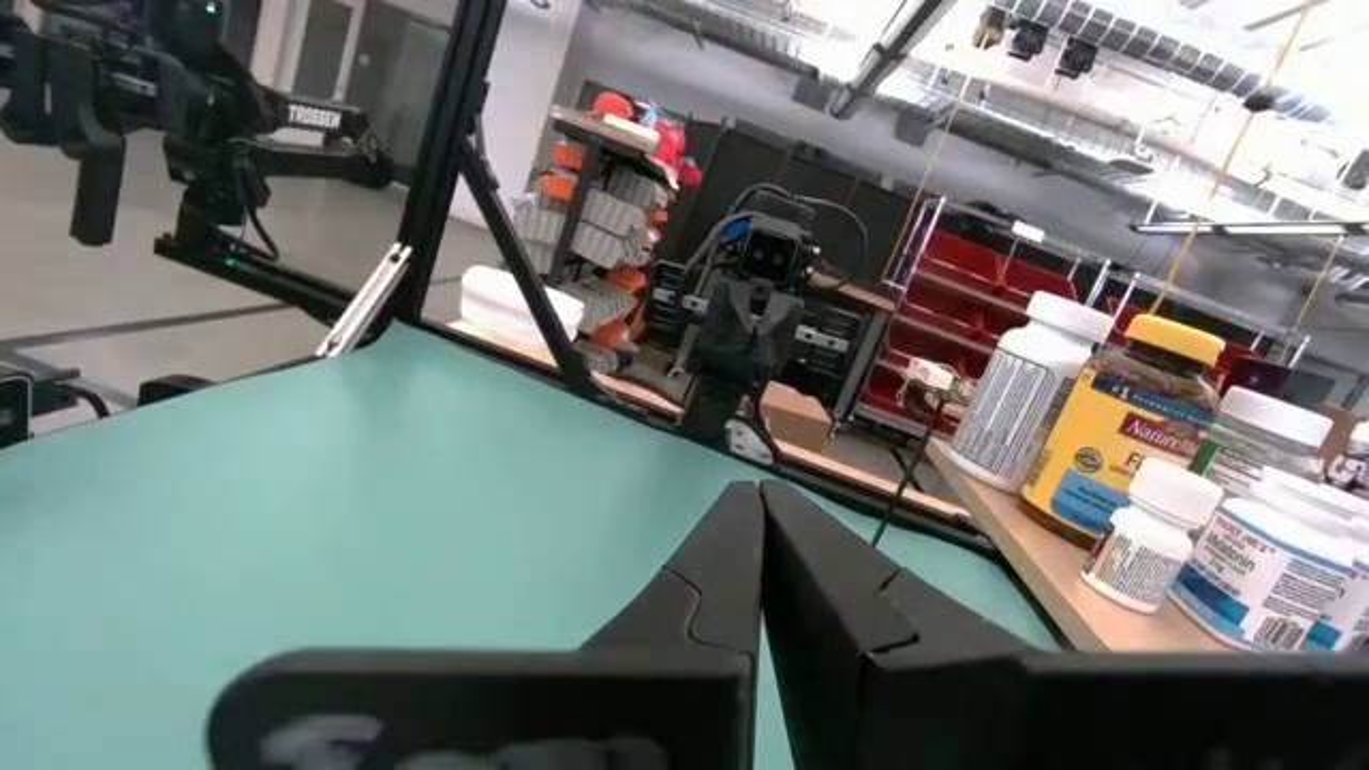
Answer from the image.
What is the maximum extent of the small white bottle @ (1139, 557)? In real life, the small white bottle @ (1139, 557) is about 6.9 cm long.
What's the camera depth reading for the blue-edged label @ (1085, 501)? The blue-edged label @ (1085, 501) appears at a camera distance of 39.3 cm.
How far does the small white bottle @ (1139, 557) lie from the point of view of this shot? In camera coordinates, the small white bottle @ (1139, 557) has a depth of 32.1 cm.
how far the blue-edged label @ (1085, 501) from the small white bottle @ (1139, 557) The segment joining the blue-edged label @ (1085, 501) and the small white bottle @ (1139, 557) has a length of 7.5 cm.
